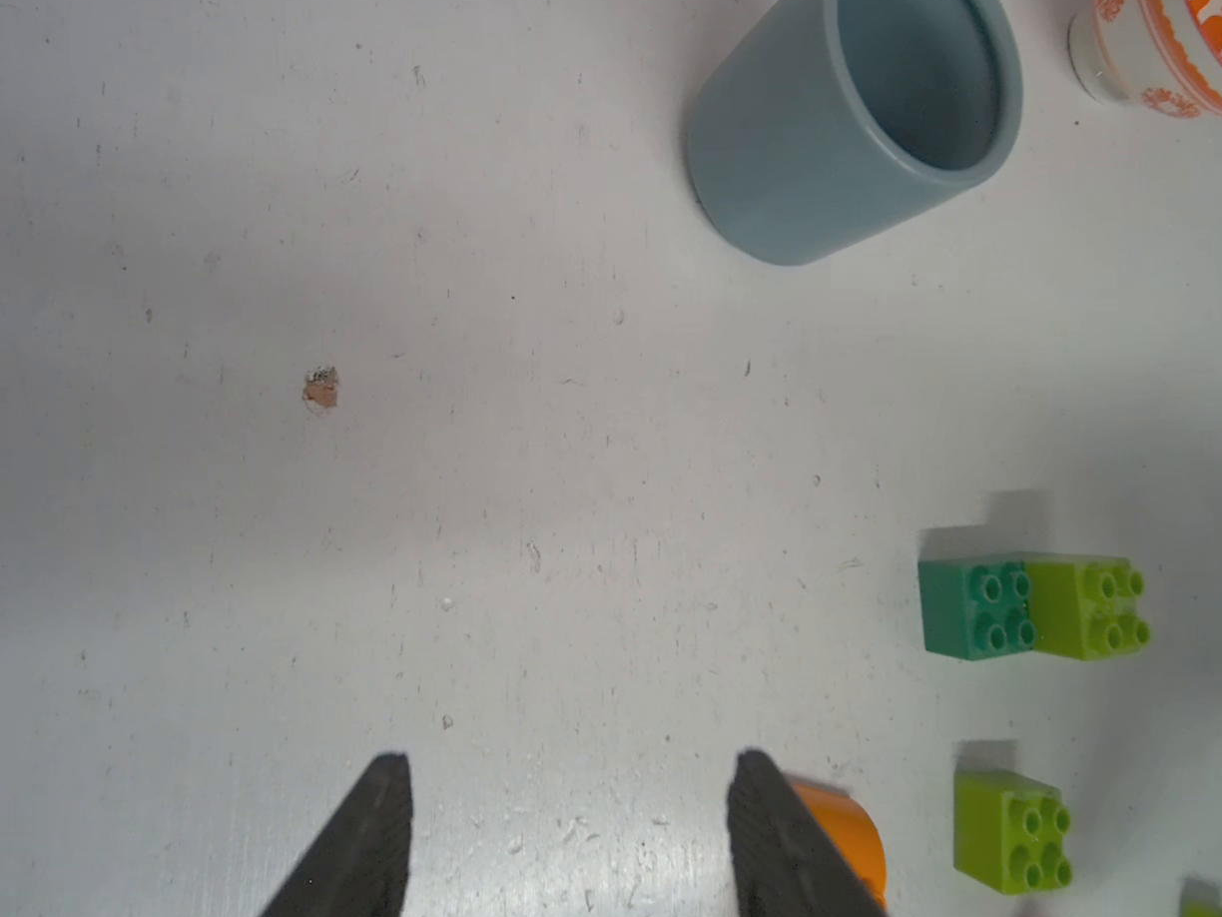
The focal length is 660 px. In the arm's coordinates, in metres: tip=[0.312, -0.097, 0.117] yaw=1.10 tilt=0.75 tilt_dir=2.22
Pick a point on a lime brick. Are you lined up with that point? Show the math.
Lime brick: at (1008, 812)
Where the gripper would land, going straight down: (401, 650)
Gap right in the image ≈ 0.217 m
Gap up in the image ≈ -0.062 m
Image right, in the arm's axes = (cos(yaw), sin(yaw)) = (cos(1.10), sin(1.10)) = (0.454, 0.891)
Image up, in the arm's axes = (-sin(yaw), cos(yaw)) = (-0.891, 0.454)
Move = gap right × image right + gap up × image up = 0.217 × (0.454, 0.891) + (-0.062) × (-0.891, 0.454) = (0.154, 0.165) m
Goal = tip + move = (0.312, -0.097) + (0.154, 0.165) = (0.466, 0.068) m
Distance to move = √(0.154² + 0.165²) = 0.226 m
Lined up (within 0.02 m)? 0.226 ≥ 0.02, so no
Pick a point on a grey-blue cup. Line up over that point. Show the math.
Grey-blue cup: at (855, 113)
Where the gripper would land, going straight down: (401, 650)
Gap right in the image ≈ 0.101 m
Gap up in the image ≈ 0.133 m
Image right, in the arm's axes = (cos(yaw), sin(yaw)) = (cos(1.10), sin(1.10)) = (0.454, 0.891)
Image up, in the arm's axes = (-sin(yaw), cos(yaw)) = (-0.891, 0.454)
Move = gap right × image right + gap up × image up = 0.101 × (0.454, 0.891) + 0.133 × (-0.891, 0.454) = (-0.073, 0.150) m
Goal = tip + move = (0.312, -0.097) + (-0.073, 0.150) = (0.239, 0.053) m
Distance to move = √((-0.073)² + 0.150²) = 0.167 m
Lined up before the move (within 0.02 m)? 0.167 ≥ 0.02, so no
